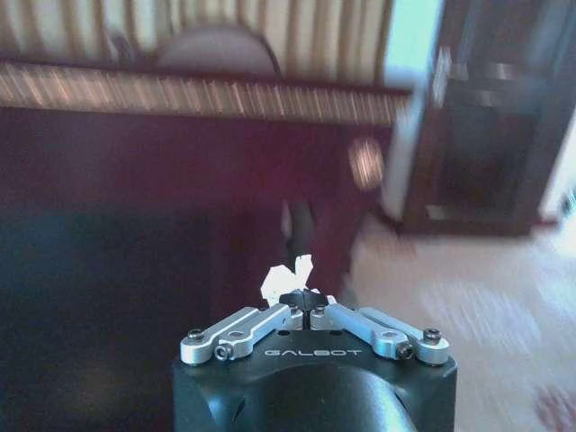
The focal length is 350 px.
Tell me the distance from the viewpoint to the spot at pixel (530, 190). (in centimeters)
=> 207.4 centimeters
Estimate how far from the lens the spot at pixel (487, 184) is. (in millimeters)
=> 2015 millimeters
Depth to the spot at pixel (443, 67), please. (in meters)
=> 1.659 meters
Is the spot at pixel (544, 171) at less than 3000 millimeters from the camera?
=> yes
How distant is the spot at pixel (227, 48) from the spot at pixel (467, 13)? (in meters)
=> 1.126 meters
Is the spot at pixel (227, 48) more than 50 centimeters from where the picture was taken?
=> yes
